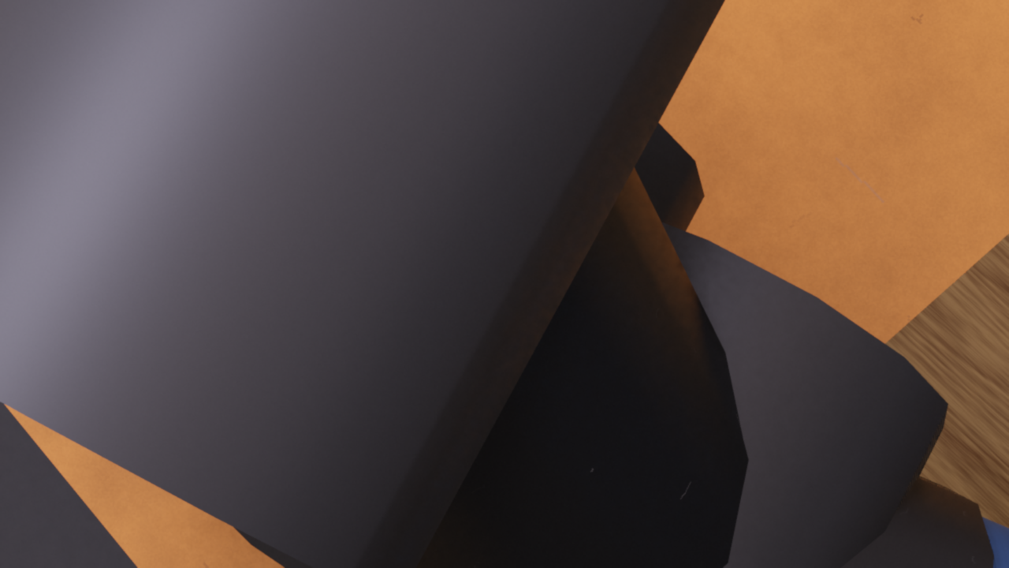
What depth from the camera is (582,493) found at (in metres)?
0.281

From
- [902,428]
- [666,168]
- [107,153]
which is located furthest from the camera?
[666,168]

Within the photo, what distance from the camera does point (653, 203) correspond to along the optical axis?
381mm

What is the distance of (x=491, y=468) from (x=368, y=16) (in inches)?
3.62

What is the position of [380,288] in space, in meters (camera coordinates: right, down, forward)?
(-0.015, 0.001, 0.202)

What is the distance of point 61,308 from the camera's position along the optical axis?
0.614 ft

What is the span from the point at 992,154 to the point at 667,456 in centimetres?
27.7

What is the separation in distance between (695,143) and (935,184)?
75mm

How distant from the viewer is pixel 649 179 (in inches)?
14.88

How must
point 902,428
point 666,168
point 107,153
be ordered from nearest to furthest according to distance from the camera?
point 107,153 < point 902,428 < point 666,168

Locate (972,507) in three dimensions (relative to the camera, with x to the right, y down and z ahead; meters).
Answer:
(0.101, 0.048, 0.372)

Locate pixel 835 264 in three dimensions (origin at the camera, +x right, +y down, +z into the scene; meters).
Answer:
(0.101, -0.006, 0.524)

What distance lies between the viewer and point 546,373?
0.258 metres

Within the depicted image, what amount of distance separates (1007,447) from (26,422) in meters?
1.071

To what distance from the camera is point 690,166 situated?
0.387 metres

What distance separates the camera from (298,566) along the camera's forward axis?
0.474m

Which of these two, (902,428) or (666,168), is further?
(666,168)

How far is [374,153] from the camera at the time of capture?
19.9 cm

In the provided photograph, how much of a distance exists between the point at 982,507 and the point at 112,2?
1.313 m

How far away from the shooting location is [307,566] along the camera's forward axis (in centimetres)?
47.3

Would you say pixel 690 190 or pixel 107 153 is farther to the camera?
pixel 690 190

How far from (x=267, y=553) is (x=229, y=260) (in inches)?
11.63

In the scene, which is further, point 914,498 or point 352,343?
point 914,498
